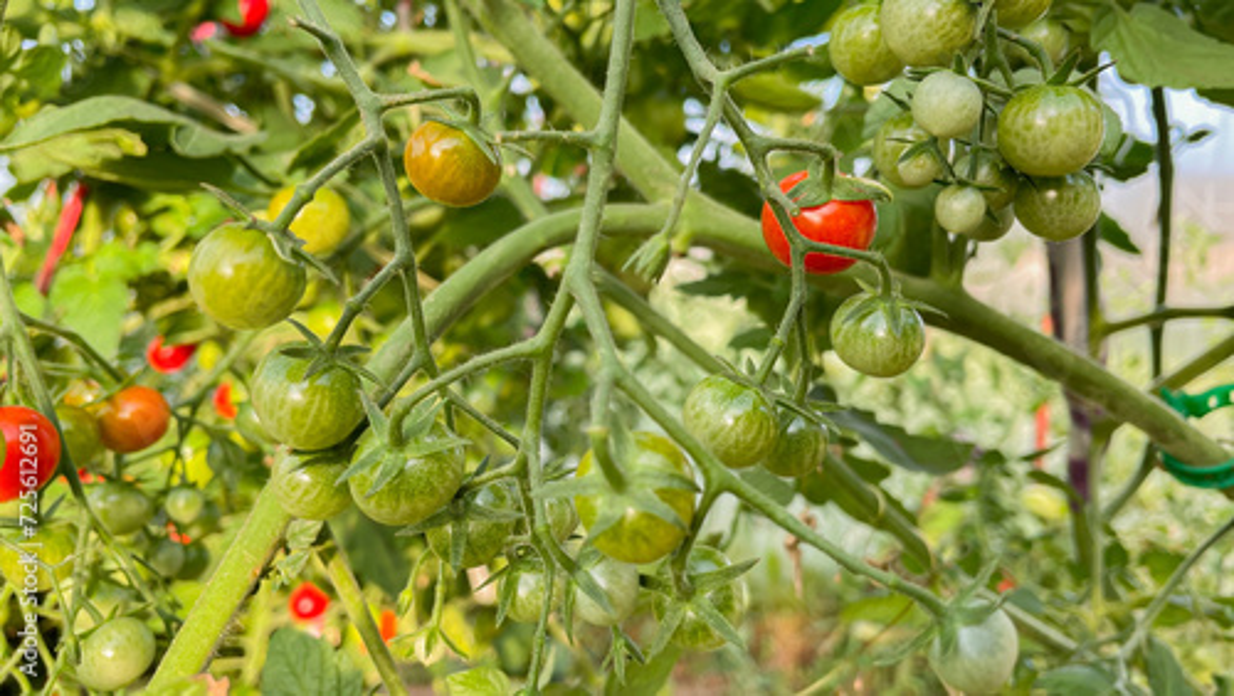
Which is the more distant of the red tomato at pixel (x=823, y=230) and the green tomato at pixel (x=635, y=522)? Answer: red tomato
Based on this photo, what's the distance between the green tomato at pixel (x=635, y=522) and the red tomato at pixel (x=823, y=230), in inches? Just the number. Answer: 4.4
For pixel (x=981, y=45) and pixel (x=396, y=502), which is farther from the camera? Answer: pixel (x=981, y=45)
